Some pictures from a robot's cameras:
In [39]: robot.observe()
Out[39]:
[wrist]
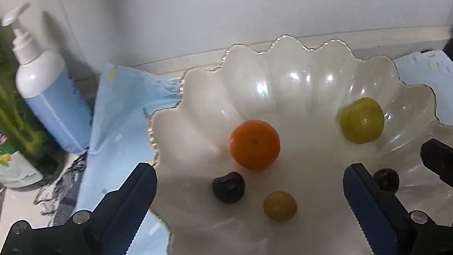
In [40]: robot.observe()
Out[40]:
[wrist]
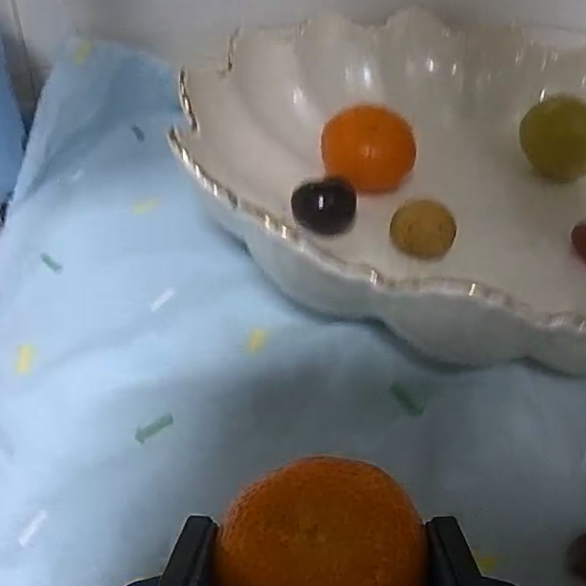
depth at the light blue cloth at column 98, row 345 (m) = 0.222
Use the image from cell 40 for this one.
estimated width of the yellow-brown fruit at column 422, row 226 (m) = 0.027
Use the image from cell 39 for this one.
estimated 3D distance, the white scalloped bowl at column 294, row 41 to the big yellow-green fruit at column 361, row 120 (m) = 0.122
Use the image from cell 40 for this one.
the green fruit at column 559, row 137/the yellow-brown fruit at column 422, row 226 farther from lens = green fruit
